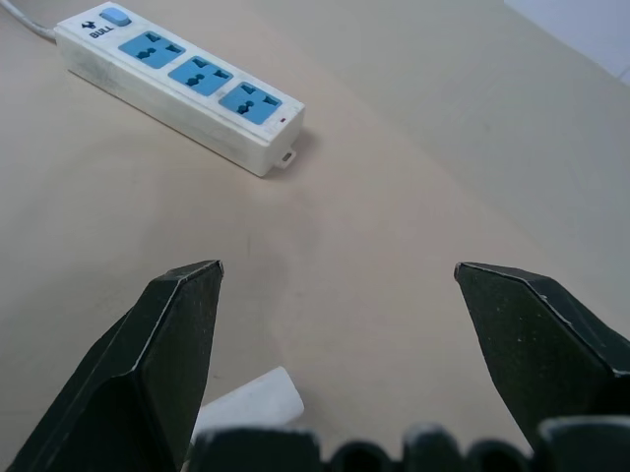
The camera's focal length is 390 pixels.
what depth is point (315, 313) at
I need it in mm.
=> Approx. 229 mm.
How far is point (315, 313) to point (106, 165) in mm?
=> Approx. 162 mm.
What's the distance from my viewpoint to point (185, 188) in mm?
=> Approx. 254 mm.
From the camera's point of view, is point (563, 339) more than 140 mm away? Reply YES or NO.
=> NO.
From this vantage point, how far off is point (106, 165) in mm?
=> Approx. 246 mm.
does point (46, 64) sit further than 700 mm away from the lens
Reply YES or NO.
=> NO.
Give me the range from the camera to point (443, 158). I need it in mm.
=> Approx. 342 mm.
If I'm looking through this camera, how far away is point (394, 127) in mm?
=> Approx. 347 mm.
